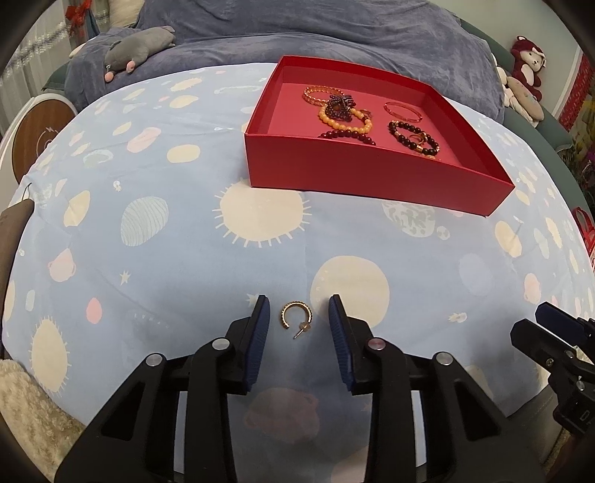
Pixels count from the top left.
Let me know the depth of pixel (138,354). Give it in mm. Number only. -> 100
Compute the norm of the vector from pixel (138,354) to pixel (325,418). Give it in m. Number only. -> 0.11
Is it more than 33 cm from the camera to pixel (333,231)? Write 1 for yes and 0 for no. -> 0
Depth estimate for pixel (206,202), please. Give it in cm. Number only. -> 16
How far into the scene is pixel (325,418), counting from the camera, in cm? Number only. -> 9
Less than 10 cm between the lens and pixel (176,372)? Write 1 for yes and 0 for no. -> 1
